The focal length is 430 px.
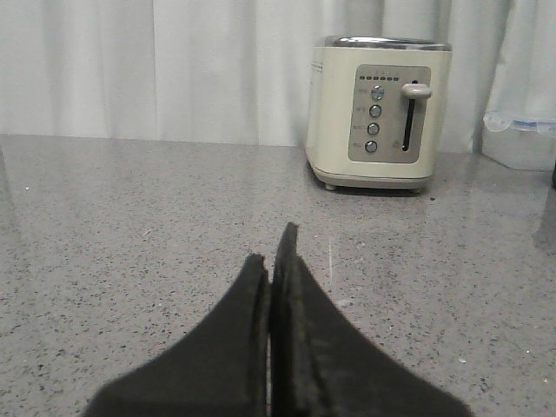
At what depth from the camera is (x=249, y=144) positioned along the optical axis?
2.499 feet

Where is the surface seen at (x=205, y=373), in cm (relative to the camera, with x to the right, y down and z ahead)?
(-1.0, 2.6, 6.1)

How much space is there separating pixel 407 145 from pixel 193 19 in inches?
15.98

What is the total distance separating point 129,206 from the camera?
460 mm

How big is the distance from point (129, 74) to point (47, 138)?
188 millimetres

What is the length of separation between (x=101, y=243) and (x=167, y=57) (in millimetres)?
424

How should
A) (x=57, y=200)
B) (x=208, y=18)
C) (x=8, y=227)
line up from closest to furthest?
(x=8, y=227)
(x=57, y=200)
(x=208, y=18)

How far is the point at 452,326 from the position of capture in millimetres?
279

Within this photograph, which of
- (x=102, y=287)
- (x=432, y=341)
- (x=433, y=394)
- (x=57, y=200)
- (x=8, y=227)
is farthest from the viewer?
(x=57, y=200)

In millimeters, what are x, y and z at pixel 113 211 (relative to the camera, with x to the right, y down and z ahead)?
(-171, 21, 445)

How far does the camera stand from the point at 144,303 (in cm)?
29.1

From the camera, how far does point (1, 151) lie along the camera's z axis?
659 millimetres

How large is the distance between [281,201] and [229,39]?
13.32 inches

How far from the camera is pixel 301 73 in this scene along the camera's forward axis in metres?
0.72

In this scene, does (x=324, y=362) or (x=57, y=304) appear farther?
(x=57, y=304)

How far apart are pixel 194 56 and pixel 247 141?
0.17 m

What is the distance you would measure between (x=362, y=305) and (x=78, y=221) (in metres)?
0.28

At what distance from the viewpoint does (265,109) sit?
0.74m

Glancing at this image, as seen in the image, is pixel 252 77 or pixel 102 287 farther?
pixel 252 77

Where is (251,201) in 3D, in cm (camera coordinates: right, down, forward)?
(-3.0, 1.3, 48.5)

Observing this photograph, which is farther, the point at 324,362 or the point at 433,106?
the point at 433,106

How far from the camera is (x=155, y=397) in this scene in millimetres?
53

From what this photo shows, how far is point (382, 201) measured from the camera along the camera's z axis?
1.651 feet
